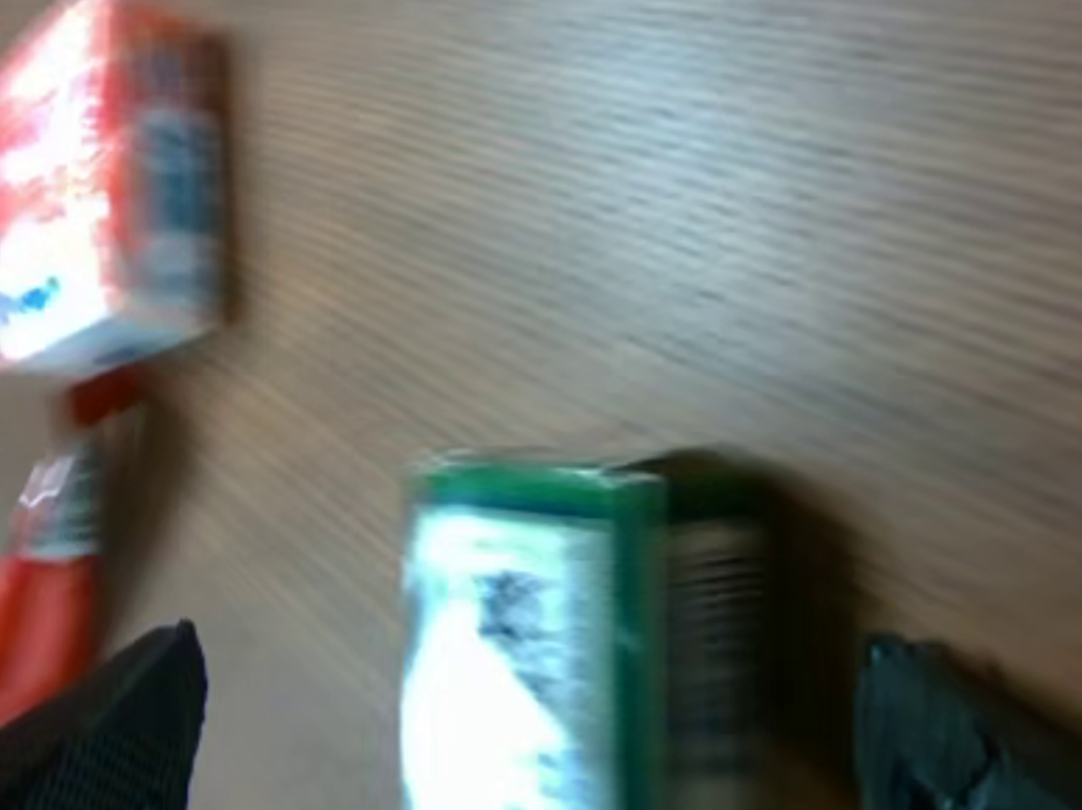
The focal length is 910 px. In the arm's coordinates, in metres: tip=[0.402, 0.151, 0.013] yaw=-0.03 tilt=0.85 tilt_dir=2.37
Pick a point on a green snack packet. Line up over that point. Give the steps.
Green snack packet: pixel (533, 536)
Spot straight below the gripper: (534, 671)
Error right in the image ≈ 0.000 m
Error up in the image ≈ 0.014 m
Image right, in the arm's axes = (cos(yaw), sin(yaw)) = (cos(-0.03), sin(-0.03)) = (1.000, -0.030)
Image up, in the arm's axes = (-sin(yaw), cos(yaw)) = (0.030, 1.000)
Move = error right * image right + error up * image up = 0.000 * (1.000, -0.030) + 0.014 * (0.030, 1.000) = (0.000, 0.014) m
Goal = tip + move = (0.402, 0.151) + (0.000, 0.014) = (0.402, 0.165) m
Distance to move = sqrt(0.000^2 + 0.014^2) = 0.014 m
Lined up before the move (within 0.02 m)? 0.014 < 0.02, so yes
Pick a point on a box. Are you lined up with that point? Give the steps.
Box: pixel (99, 177)
Spot straight below the gripper: (534, 671)
Error right in the image ≈ -0.116 m
Error up in the image ≈ 0.076 m
Image right, in the arm's axes = (cos(yaw), sin(yaw)) = (cos(-0.03), sin(-0.03)) = (1.000, -0.030)
Image up, in the arm's axes = (-sin(yaw), cos(yaw)) = (0.030, 1.000)
Move = error right * image right + error up * image up = -0.116 * (1.000, -0.030) + 0.076 * (0.030, 1.000) = (-0.114, 0.079) m
Goal = tip + move = (0.402, 0.151) + (-0.114, 0.079) = (0.288, 0.230) m
Distance to move = sqrt((-0.114)^2 + 0.079^2) = 0.139 m
Lined up (within 0.02 m)? 0.139 >= 0.02, so no
